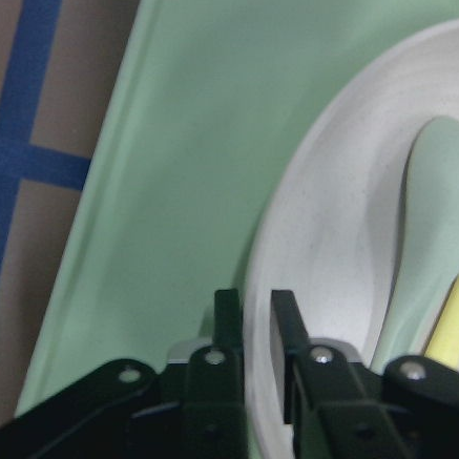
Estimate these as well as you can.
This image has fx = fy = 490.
in my own camera frame should I move up or down so I'm pointing straight at the mint-green tray @ (245, 43)
up
Determine the axial distance between the fingertips and the mint-green tray @ (245, 43). In millimetres, please. Leave out the unit.
17
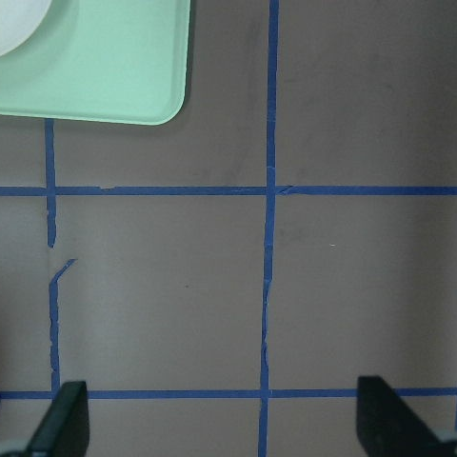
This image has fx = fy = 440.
in my own camera frame should I move up or down so I'm pointing straight at the mint-green tray @ (105, 61)
up
Determine the axial distance between the fingertips and the mint-green tray @ (105, 61). In millimetres, please. Leave out the unit.
322
